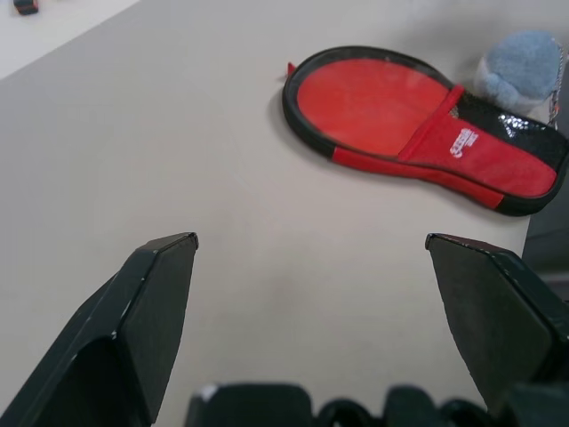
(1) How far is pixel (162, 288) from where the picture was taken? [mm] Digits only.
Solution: 73
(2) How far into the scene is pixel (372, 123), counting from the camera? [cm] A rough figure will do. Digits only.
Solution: 32
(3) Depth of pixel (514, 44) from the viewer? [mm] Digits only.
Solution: 325
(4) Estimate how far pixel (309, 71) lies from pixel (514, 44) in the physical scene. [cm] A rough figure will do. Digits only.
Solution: 19
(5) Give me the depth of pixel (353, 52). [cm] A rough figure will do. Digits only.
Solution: 38
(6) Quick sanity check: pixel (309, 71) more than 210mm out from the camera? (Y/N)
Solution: Y.
